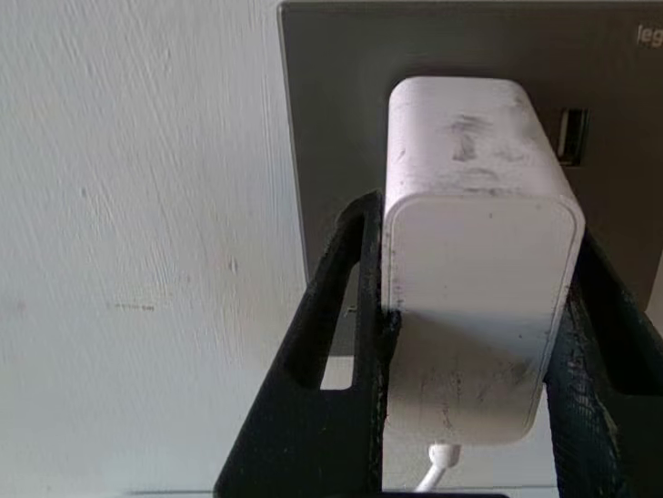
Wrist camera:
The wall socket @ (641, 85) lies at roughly 0.122 metres from the camera.
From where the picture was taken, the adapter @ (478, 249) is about 0.090 metres away.
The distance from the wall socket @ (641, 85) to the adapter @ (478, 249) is 0.066 metres.
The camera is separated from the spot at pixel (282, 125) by 0.147 metres.
